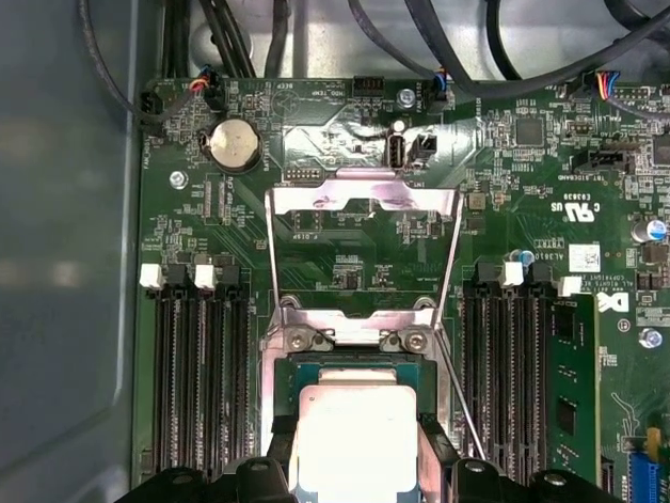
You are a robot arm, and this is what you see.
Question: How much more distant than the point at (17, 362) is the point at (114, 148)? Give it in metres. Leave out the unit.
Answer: 0.049

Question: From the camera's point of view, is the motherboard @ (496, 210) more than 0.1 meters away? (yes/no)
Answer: Yes

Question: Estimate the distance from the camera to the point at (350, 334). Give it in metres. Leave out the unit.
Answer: 0.168

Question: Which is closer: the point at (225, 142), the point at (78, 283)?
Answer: point at (78, 283)

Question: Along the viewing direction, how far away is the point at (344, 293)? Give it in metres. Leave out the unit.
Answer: 0.173

